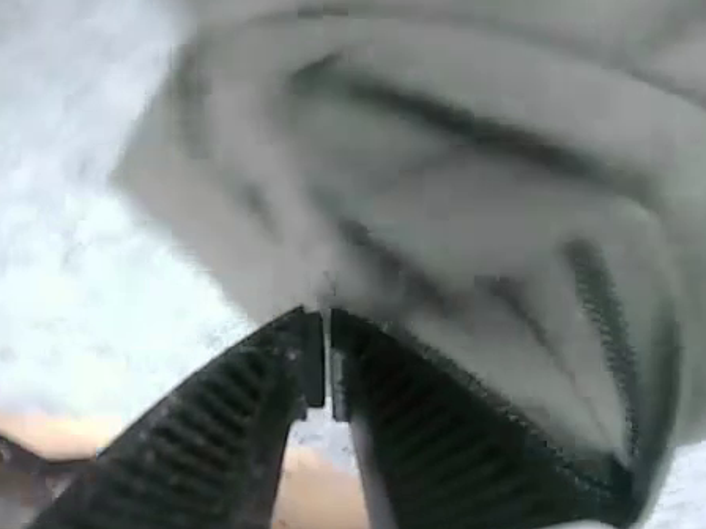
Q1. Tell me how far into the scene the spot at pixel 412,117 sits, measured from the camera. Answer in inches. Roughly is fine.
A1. ~4 in.

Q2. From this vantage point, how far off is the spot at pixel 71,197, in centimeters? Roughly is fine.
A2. ~14 cm.

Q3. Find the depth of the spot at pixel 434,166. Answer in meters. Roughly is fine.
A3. ~0.12 m.

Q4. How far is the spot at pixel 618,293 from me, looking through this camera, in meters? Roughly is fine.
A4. ~0.13 m.

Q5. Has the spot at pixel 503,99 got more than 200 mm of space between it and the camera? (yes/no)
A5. No.

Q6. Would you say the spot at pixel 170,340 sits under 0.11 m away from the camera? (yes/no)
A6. No.

